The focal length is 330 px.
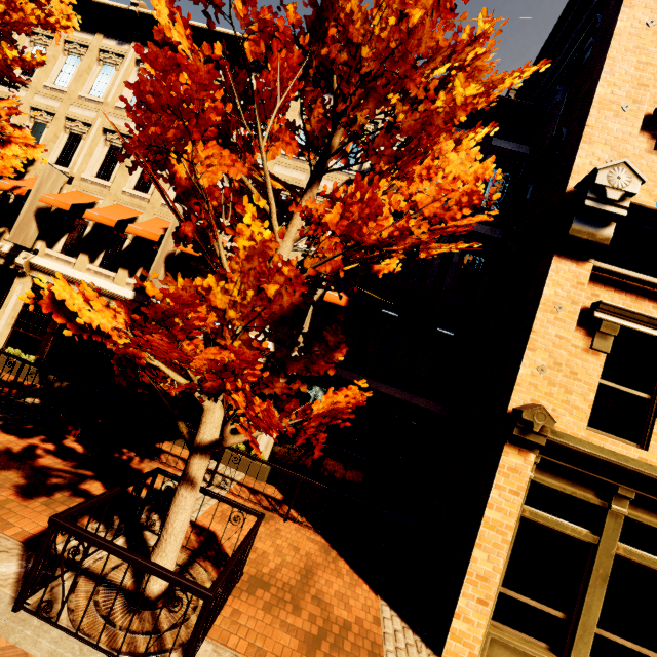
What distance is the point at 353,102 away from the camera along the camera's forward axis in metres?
4.14

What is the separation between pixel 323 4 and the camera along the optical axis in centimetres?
371

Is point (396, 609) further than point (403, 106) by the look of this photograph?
Yes

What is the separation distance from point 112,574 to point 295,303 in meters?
4.53

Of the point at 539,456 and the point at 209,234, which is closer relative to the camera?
the point at 209,234

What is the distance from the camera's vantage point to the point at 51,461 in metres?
6.61

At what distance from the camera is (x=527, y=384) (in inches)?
222

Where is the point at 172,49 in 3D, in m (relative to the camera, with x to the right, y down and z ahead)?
(-2.05, -3.68, 4.33)

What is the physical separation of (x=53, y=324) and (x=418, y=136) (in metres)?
12.9

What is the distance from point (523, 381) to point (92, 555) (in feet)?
23.5

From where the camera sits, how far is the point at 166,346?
2773 millimetres

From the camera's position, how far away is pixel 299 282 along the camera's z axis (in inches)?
142

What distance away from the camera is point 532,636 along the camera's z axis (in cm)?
538

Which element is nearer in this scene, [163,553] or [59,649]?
[59,649]

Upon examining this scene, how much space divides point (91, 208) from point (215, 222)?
35.7 feet

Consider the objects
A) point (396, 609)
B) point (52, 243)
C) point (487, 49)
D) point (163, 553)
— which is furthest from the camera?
point (52, 243)

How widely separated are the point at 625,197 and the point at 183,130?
673 cm

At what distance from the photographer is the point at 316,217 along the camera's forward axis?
3922 millimetres

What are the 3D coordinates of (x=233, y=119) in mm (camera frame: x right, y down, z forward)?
(-1251, -2752, 4328)

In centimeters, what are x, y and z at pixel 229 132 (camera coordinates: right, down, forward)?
(-137, -271, 455)

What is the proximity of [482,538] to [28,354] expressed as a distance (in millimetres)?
14255

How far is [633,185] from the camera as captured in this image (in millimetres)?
5328

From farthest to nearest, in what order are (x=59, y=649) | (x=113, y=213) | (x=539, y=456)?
1. (x=113, y=213)
2. (x=539, y=456)
3. (x=59, y=649)
